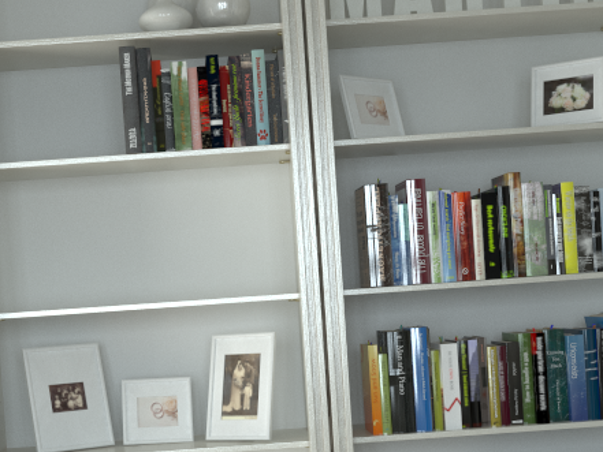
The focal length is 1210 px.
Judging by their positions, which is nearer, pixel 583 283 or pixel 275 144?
pixel 275 144

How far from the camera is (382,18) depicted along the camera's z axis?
339 centimetres

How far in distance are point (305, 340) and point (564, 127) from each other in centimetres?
92

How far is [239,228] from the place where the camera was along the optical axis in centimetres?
365

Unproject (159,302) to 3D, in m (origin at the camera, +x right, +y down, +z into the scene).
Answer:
(-0.39, 0.21, 3.29)

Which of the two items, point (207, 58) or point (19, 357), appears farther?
point (19, 357)

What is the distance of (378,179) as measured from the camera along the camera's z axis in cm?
343

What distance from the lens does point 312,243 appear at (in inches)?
129

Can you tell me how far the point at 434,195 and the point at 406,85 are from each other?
0.46 meters

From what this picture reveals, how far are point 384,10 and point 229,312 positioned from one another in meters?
1.01

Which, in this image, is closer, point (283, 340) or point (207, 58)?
point (207, 58)

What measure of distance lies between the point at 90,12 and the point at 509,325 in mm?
1565

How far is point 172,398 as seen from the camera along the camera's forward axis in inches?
137

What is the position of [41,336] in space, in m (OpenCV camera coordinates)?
(-0.78, 0.33, 3.58)

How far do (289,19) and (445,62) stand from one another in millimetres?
623

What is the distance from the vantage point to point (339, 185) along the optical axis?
3.69 meters

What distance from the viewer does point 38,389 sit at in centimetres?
339

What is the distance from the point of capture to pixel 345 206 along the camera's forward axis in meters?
3.68

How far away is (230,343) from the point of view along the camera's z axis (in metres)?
3.48

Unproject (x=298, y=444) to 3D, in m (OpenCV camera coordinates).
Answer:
(-0.01, 0.60, 3.30)

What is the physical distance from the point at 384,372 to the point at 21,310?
1101mm
